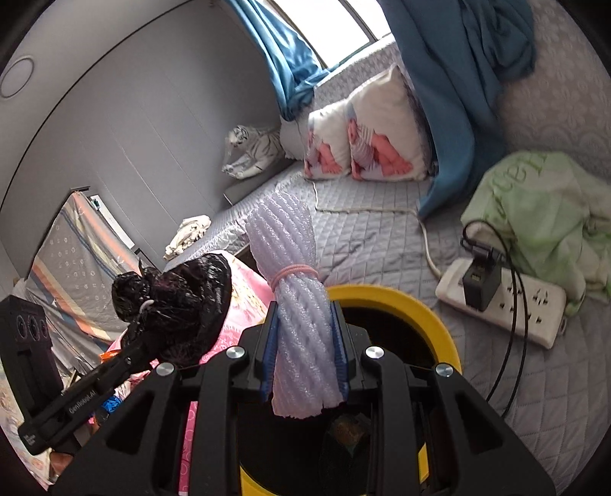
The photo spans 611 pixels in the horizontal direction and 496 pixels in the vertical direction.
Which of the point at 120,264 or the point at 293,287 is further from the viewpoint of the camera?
the point at 120,264

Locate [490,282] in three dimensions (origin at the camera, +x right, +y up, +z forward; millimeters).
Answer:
(214, -41, 208)

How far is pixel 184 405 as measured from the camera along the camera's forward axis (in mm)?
61

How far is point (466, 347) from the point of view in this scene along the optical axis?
222mm

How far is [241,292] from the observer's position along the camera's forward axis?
0.590 meters

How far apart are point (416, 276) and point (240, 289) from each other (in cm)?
44.4

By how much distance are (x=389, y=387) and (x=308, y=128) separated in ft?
4.361

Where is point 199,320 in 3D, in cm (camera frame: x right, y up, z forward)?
(-7.4, -5.1, 14.7)

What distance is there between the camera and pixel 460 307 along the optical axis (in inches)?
10.16

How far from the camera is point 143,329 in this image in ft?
0.459

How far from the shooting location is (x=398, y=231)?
0.494 meters

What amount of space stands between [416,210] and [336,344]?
20.52 inches

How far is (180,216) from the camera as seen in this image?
217.4cm

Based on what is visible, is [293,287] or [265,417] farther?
[265,417]

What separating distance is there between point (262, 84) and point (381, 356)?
106.15 inches

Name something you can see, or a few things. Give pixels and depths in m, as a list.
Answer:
- banded white foam roll (294, 290): 0.117 m

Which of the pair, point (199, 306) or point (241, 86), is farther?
point (241, 86)

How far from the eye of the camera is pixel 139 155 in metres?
1.823
